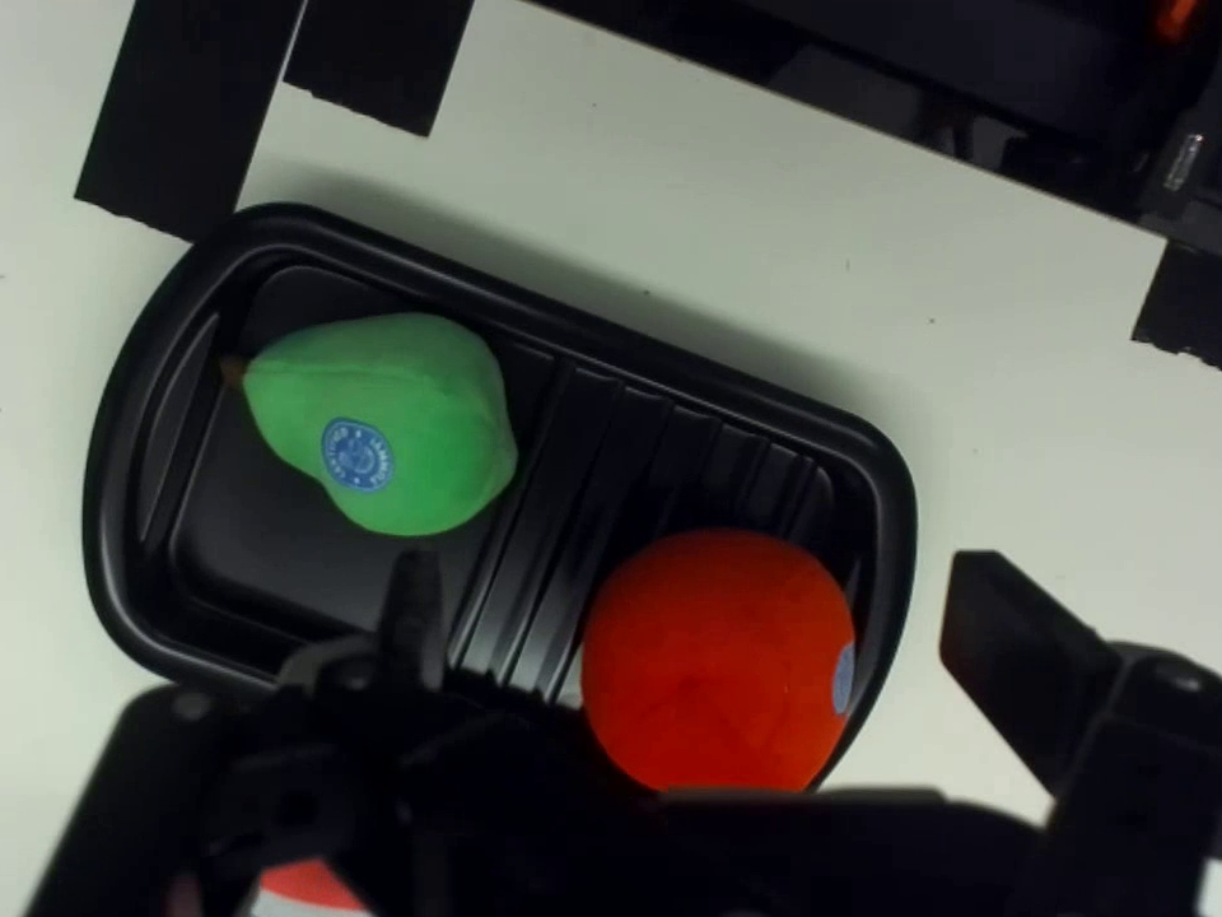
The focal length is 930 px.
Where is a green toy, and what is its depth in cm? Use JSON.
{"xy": [385, 428], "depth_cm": 25.1}
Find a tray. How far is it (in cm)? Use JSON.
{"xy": [110, 510], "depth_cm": 29.5}
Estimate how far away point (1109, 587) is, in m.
0.33
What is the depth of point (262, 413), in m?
0.28
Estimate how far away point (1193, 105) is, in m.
0.30
